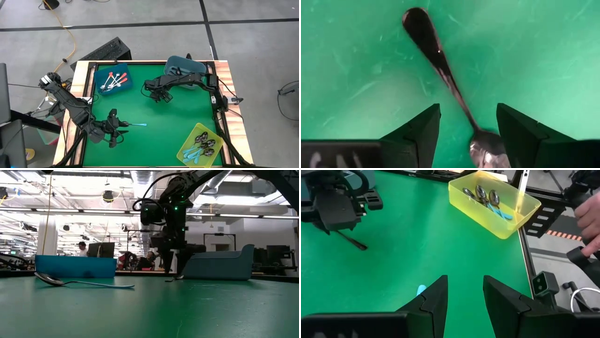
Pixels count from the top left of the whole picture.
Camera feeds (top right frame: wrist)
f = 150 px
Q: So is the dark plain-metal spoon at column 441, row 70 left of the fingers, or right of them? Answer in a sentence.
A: With respect to the fingers, the dark plain-metal spoon at column 441, row 70 is located on the left.
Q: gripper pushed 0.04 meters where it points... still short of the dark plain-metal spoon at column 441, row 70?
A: no
